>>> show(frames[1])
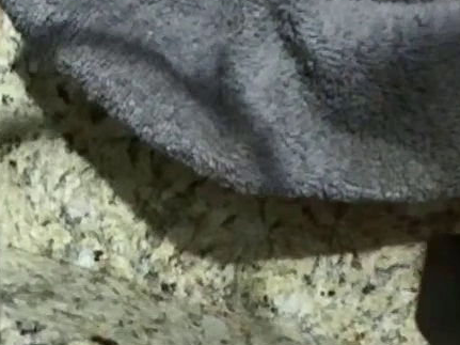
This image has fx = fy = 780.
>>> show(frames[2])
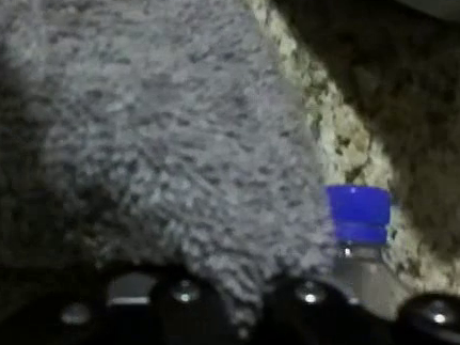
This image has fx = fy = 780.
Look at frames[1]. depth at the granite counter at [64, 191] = 37 cm
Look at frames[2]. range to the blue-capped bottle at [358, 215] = 34 cm
